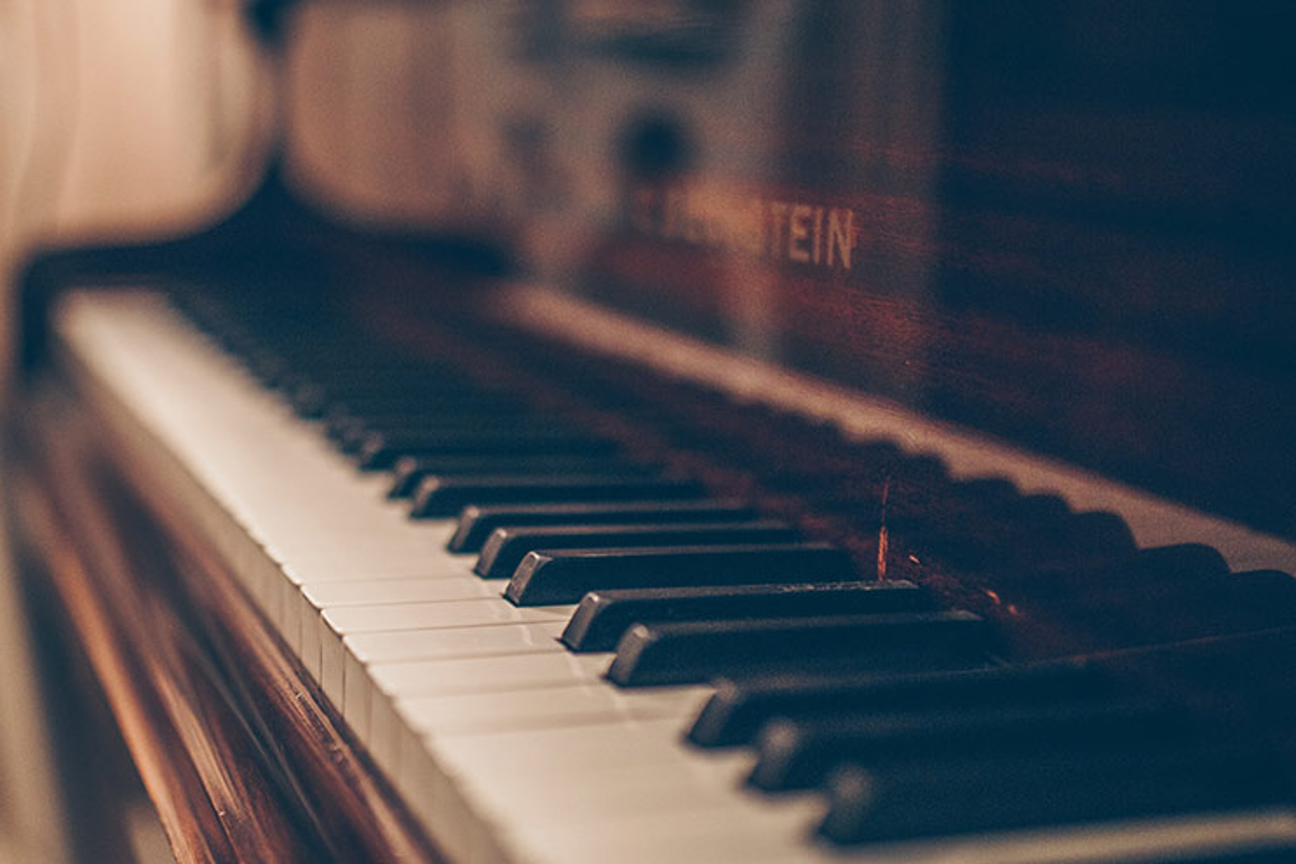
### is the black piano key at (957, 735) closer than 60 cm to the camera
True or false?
True

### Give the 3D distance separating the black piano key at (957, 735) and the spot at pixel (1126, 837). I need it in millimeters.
About 38 mm

